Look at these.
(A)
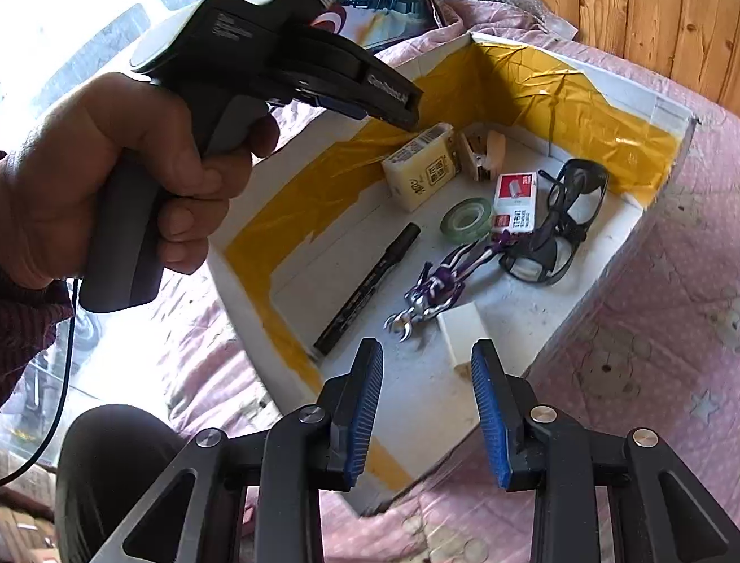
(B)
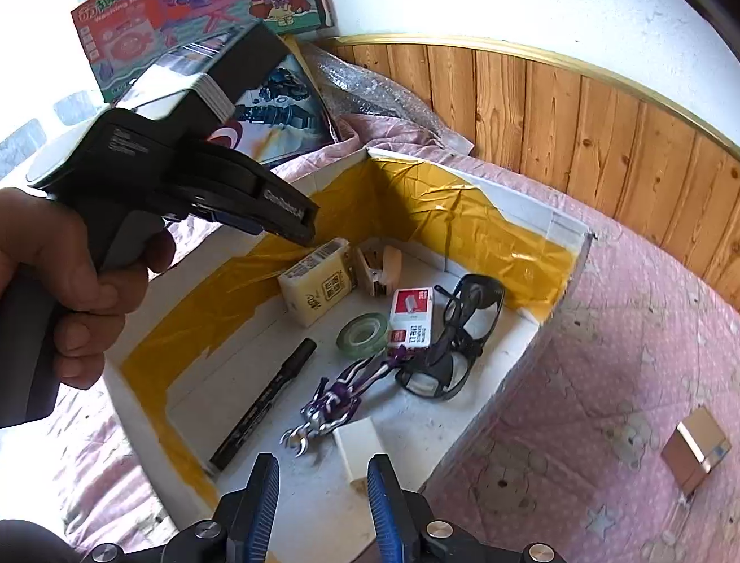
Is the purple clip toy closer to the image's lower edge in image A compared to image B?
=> No
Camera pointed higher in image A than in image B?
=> No
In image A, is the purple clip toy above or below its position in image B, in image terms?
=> Above
